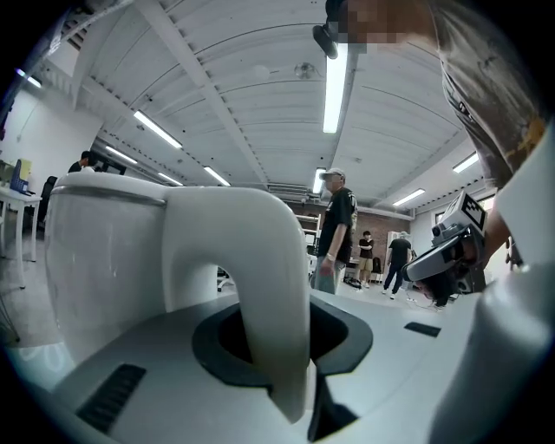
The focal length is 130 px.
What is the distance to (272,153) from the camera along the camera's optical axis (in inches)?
117.57

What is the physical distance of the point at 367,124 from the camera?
5.125ft

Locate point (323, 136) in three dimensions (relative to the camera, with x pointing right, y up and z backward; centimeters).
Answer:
(86.1, 161.4, -212.8)

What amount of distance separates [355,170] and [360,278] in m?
3.406

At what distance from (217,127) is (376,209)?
18.080 feet

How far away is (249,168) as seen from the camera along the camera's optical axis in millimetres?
3822

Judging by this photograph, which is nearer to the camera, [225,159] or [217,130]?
[217,130]

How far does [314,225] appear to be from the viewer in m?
4.524

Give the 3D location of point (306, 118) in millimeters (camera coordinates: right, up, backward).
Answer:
(473, 1728, -1810)

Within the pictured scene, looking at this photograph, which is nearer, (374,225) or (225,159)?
(225,159)

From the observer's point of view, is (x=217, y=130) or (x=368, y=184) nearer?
(x=217, y=130)

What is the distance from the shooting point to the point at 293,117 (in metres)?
1.847

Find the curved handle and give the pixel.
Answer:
[260, 277]

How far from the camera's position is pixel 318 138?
7.246 feet

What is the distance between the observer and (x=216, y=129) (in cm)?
231.1

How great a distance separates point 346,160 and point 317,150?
28.29 inches

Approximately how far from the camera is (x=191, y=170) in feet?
13.959

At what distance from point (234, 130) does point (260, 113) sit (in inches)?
25.44
